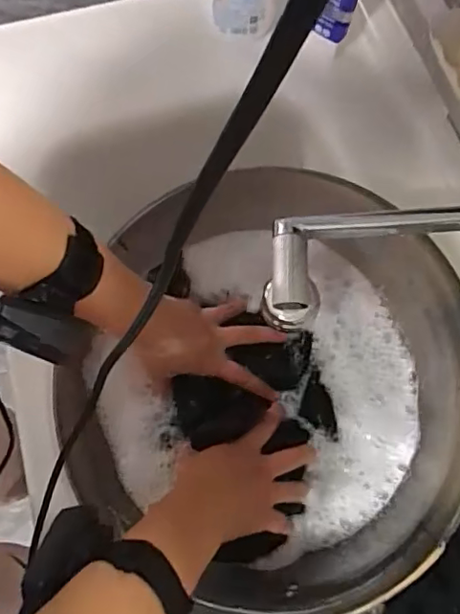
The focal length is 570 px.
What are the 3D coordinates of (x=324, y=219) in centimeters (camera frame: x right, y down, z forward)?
(7.2, -6.6, 42.5)

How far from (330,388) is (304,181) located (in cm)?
20.2

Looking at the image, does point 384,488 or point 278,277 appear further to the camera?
point 384,488

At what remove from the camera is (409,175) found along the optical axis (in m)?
0.625

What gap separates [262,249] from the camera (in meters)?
0.595

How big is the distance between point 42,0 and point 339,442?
76.5cm

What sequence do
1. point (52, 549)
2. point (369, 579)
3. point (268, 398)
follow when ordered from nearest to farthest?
point (52, 549) → point (369, 579) → point (268, 398)

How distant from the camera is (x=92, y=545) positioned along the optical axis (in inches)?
15.14

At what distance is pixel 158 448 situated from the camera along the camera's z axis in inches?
21.56

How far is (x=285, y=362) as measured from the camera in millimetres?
578

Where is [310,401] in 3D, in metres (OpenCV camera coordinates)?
(0.079, 0.092, 0.559)

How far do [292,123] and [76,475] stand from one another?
43.5 cm

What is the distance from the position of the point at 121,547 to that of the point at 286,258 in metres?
0.234

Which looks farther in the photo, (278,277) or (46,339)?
(278,277)

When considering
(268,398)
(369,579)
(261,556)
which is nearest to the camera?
(369,579)

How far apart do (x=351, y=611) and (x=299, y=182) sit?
1.179 ft

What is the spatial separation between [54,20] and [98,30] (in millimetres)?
53

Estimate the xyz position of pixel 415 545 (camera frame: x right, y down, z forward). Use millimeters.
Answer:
(138, 176, 427)

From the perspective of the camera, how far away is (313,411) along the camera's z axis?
1.828ft

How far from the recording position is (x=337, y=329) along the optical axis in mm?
572

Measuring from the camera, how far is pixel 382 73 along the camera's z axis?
655mm

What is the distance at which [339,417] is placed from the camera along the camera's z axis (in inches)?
21.73
